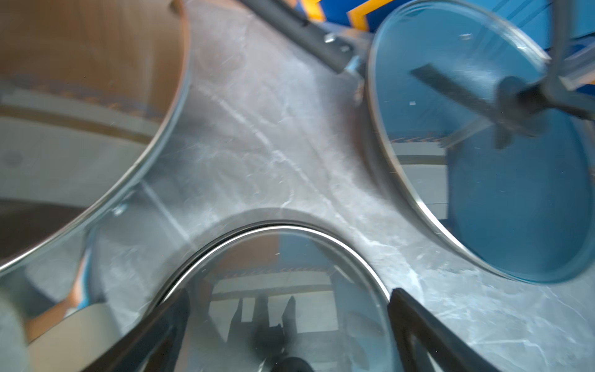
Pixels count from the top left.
Could you estimate how far the pot lid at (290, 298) is from the gripper's fingertips in each direction? Please give signed x, y, z in centimeters, where the axes are x right, y up, z backward.
=> [-0.1, -5.9, -11.5]
camera frame is x right, y up, z backward. where is the black pan handle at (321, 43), in centimeters?
=> [2.8, 12.0, -19.1]
